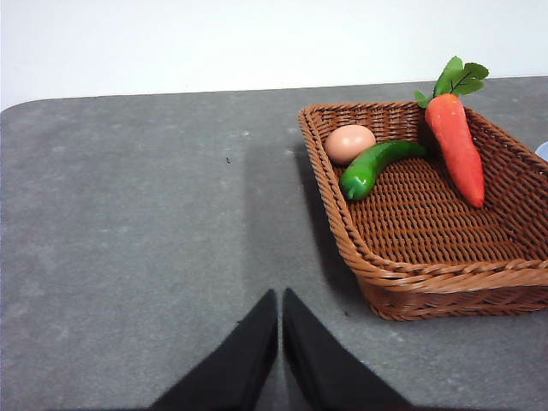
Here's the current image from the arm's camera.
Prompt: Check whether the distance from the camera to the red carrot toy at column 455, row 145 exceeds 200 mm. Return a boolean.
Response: true

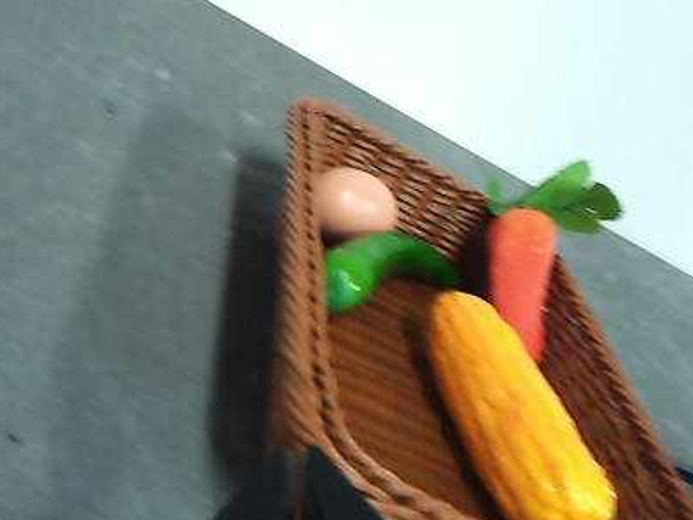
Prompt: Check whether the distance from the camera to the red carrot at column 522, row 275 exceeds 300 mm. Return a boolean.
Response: true

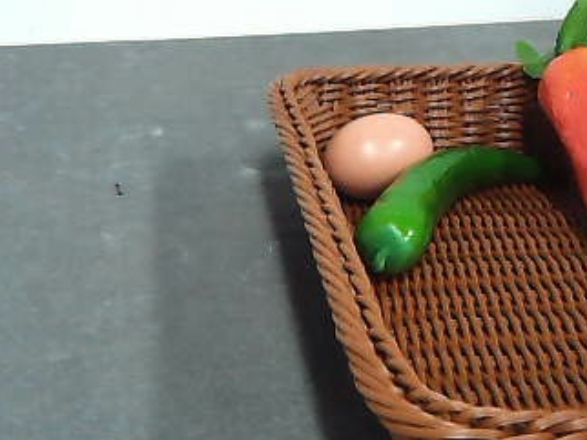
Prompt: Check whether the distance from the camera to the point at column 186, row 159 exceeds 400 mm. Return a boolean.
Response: true

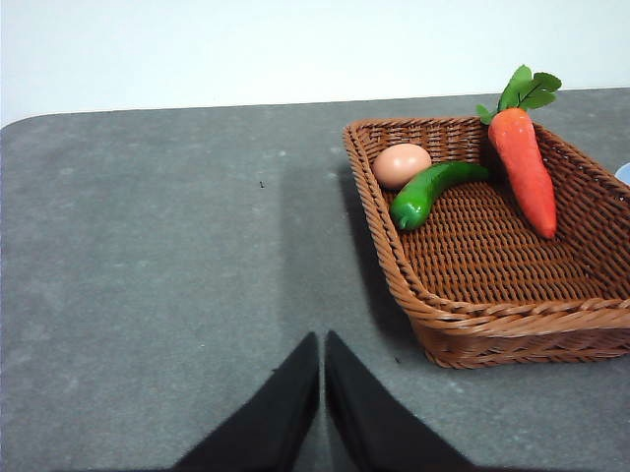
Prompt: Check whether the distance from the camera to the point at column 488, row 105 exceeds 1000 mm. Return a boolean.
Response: false

